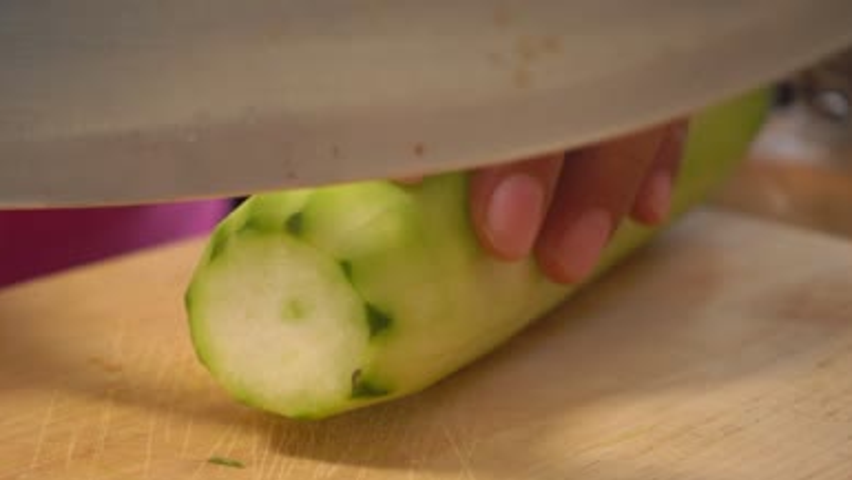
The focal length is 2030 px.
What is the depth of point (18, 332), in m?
0.551
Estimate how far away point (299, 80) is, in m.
0.414
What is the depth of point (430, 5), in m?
0.404
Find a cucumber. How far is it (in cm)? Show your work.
Location: (390, 282)
Opposite edges: (195, 343), (749, 144)
Span in the image = sqrt((749 - 195)^2 + (343 - 144)^2) = 589 px
True span: about 14.0 cm
Distance = focal length * true span / span in the image = 2030 * 14.0 / 589 = 48.3 cm
